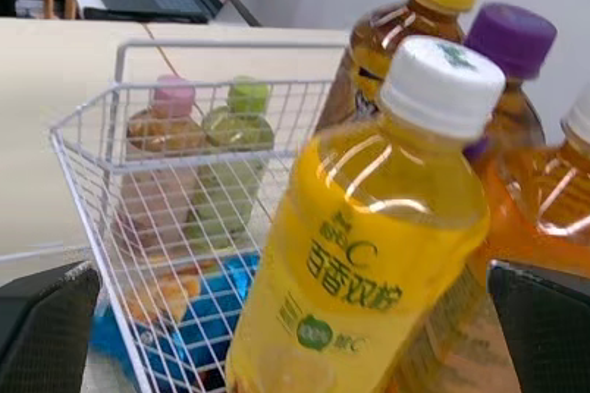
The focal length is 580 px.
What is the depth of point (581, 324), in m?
0.08
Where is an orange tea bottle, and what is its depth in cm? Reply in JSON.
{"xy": [571, 207], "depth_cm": 18.5}
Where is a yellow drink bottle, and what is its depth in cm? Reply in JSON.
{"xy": [383, 214], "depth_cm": 16.6}
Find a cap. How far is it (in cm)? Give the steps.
Location: (442, 87)
Opposite edges: (392, 65), (493, 109)
Size in pixels = √((493 - 392)² + (109 - 65)²) = 110 px
Physical size ≈ 3.1 cm
Depth = focal length × physical size / size in pixels = 580 × 3.1 / 110 = 16.3 cm
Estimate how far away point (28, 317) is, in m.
0.07
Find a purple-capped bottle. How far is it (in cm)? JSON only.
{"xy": [510, 35], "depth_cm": 22.0}
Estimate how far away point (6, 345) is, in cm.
6.7
